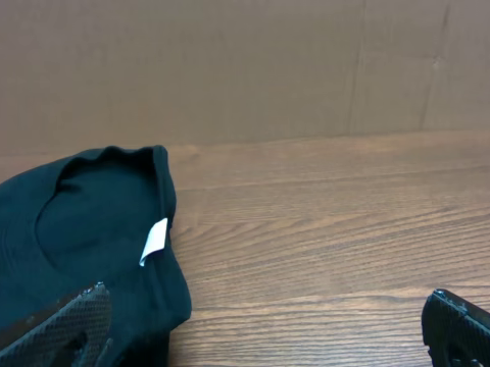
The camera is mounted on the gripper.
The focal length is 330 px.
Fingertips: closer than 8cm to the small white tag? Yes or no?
no

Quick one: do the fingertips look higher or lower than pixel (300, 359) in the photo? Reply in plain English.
In the photo, the fingertips appear higher than pixel (300, 359).

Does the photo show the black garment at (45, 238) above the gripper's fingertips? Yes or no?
Yes.

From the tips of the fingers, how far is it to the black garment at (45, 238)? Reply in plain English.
Right now, the black garment is 21.8cm from the gripper tips.

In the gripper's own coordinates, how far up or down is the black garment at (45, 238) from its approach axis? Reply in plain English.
The up/down offset of the black garment at (45, 238) from the tool axis, in the end effector's frame, is 6.9cm down.

